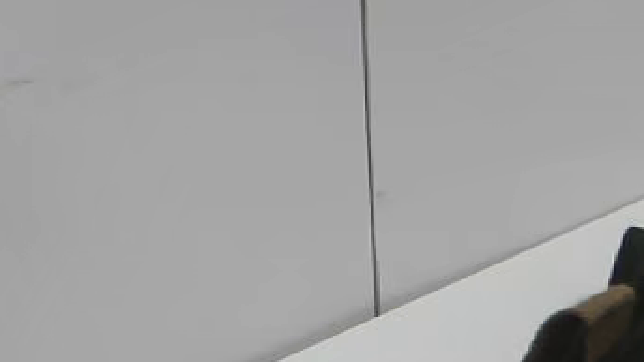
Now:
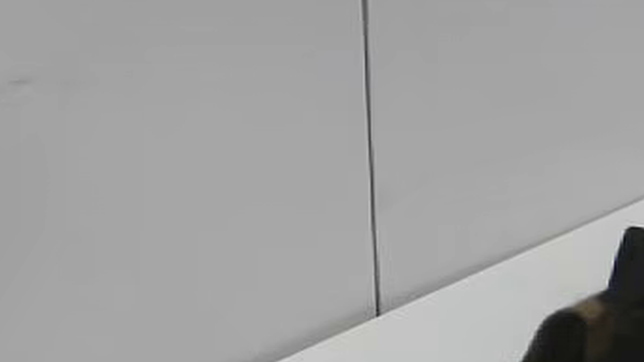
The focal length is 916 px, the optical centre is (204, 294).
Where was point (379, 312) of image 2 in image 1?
[378, 312]
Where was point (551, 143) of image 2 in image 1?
[549, 143]
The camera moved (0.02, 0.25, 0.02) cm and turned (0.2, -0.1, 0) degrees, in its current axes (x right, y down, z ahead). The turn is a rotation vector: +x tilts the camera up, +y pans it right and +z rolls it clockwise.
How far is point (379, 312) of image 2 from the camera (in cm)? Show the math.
In image 1: (378, 312)
Lens distortion: small
Without the rotation = (378, 312) rotated by (-0.2, 0.1, 0) degrees = (380, 315)
Disparity in y = 315 - 312 = 3 px, too small to triangulate
Depth by eye ~ 72.1 cm
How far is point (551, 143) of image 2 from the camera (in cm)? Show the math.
In image 1: (549, 143)
Lens distortion: small
Without the rotation = (549, 143) rotated by (-0.2, 0.1, 0) degrees = (551, 146)
Disparity in y = 146 - 143 = 3 px, too small to triangulate
Depth by eye ~ 75.0 cm
